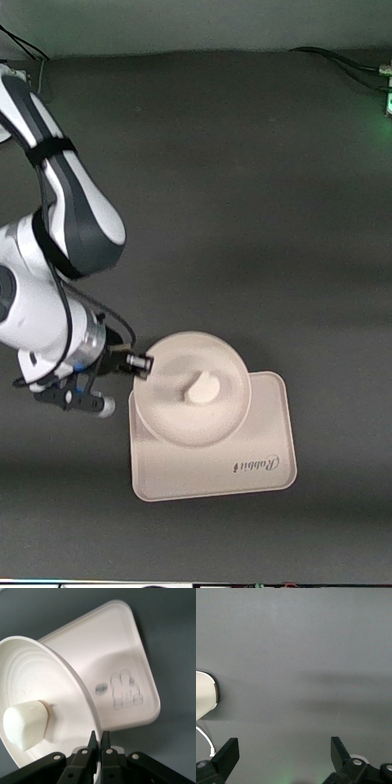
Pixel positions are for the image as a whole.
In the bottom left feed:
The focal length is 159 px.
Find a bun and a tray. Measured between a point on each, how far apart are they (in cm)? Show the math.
Bun: pixel (25, 724), depth ≈ 18.9 cm
Tray: pixel (115, 666), depth ≈ 29.3 cm
Gap across the image ≈ 14.2 cm
Depth gap = 29.3 - 18.9 = 10.4 cm
Total distance = √(gap across the image² + depth gap²) = √(14.2² + 10.4²) = 17.6 cm
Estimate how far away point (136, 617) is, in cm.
27.3
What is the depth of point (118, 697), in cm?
29.9
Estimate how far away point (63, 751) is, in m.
0.198
